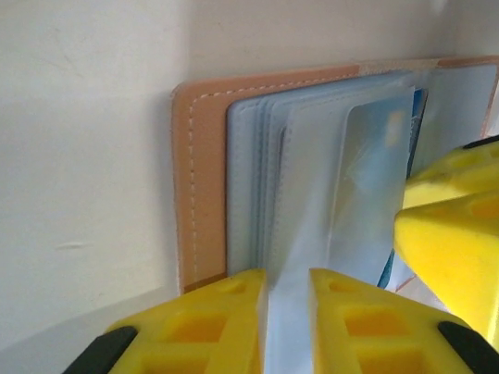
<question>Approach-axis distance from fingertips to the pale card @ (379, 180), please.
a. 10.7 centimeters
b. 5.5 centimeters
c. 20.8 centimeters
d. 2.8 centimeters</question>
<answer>d.</answer>
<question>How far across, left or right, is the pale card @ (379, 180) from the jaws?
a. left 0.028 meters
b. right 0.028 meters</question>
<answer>b.</answer>
